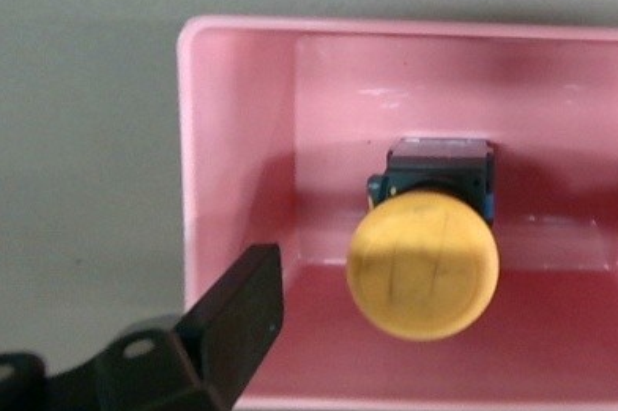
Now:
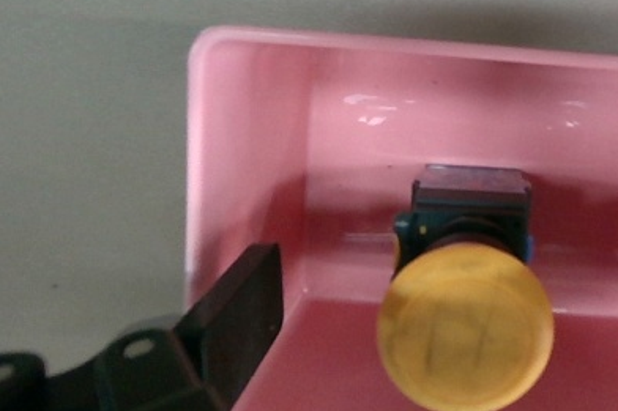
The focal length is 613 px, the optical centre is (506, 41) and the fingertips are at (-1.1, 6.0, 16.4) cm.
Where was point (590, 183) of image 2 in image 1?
[553, 150]
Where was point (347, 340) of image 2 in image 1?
[337, 297]
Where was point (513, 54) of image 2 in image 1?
[471, 29]
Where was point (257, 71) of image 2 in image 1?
[241, 56]
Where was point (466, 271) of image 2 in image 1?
[418, 213]
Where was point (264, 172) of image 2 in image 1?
[253, 149]
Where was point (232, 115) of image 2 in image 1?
[219, 95]
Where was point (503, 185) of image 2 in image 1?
[468, 151]
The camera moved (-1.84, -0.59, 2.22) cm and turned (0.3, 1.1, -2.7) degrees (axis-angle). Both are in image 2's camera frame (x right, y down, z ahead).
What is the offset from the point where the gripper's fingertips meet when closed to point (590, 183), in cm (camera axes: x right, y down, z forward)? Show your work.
Match in image 1: (553, 150)
Lens distortion: small
Corrected for the turn = (553, 150) rotated by (-0.3, -1.1, 2.7) degrees = (536, 155)
Disparity in x = 536 − 590 = -54 px
Pixels from centre = 536 − 506 = 30 px
Depth = (focal length × move right − pixels from centre × move ahead) ÷ disparity = (613 × (-1.84) − 30 × 2.22) ÷ (-54) = (-1127.92 − 66.6) ÷ (-54) = -1194.52 ÷ (-54) = 22.1 cm
Right of the camera = (x − centre x) × depth ÷ focal length = (590 − 506) × 22.1 ÷ 613 = 3.0 cm
Down from the camera = (y − centre y) × depth ÷ focal length = (183 − 41) × 22.1 ÷ 613 = 5.1 cm
From the fingertips = (right, down, depth) − fingertips = (3.0, 5.1, 22.1) − (-1.1, 6.0, 16.4) = (4.1, -0.9, 5.7) cm
Between the fingers? no
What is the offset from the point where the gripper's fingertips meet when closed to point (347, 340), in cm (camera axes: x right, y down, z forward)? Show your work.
Match in image 1: (337, 297)
Lens distortion: small
Corrected for the turn = (337, 297) rotated by (-0.3, -1.1, 2.7) degrees = (312, 294)
Disparity in y = 294 − 340 = -46 px
Pixels from centre = 294 − 41 = 253 px
Depth = (focal length × move down − pixels from centre × move ahead) ÷ disparity = (613 × (-0.59) − 253 × 2.22) ÷ (-46) = (-361.67 − 561.66) ÷ (-46) = -923.33 ÷ (-46) = 20.1 cm
Right of the camera = (x − centre x) × depth ÷ focal length = (347 − 506) × 20.1 ÷ 613 = -5.2 cm
Down from the camera = (y − centre y) × depth ÷ focal length = (340 − 41) × 20.1 ÷ 613 = 9.8 cm
From the fingertips = (right, down, depth) − fingertips = (-5.2, 9.8, 20.1) − (-1.1, 6.0, 16.4) = (-4.1, 3.8, 3.7) cm
Between the fingers? no
